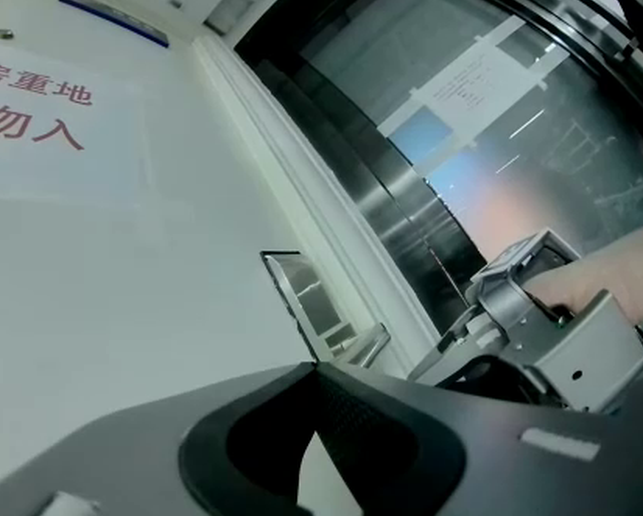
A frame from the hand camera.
Operator: Find the depth of the plate at (313, 303).
Robot: ~249 mm
Operator: What's the difference between how far the surface at (469, 209) is and how far the surface at (123, 226) is from the camera?
Robot: ~448 mm
Operator: What distance is the surface at (416, 109) from the camera at?
Robot: ~646 mm
Operator: Please estimate how far the surface at (123, 226) lies from the surface at (170, 158).
Robot: ~116 mm
Operator: From the camera, how far is the surface at (203, 365)?
Robot: ~128 mm
Operator: What's the depth to the surface at (170, 158)?
Robot: ~211 mm
